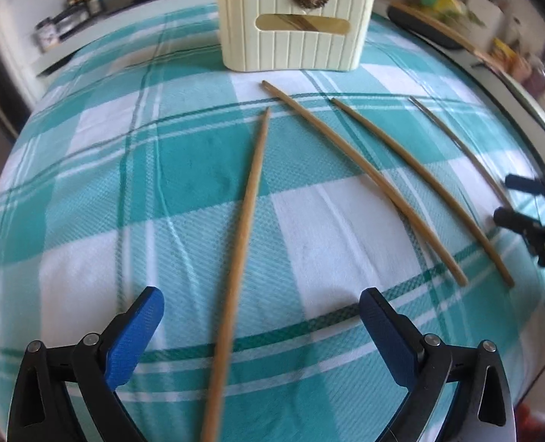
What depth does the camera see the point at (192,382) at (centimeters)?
9.0 cm
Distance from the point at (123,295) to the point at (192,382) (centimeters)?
6.1 cm
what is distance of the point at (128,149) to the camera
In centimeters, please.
15.6 cm
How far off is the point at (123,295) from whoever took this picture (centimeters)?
10.8 cm
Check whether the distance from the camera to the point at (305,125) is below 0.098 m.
No
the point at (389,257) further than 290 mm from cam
No
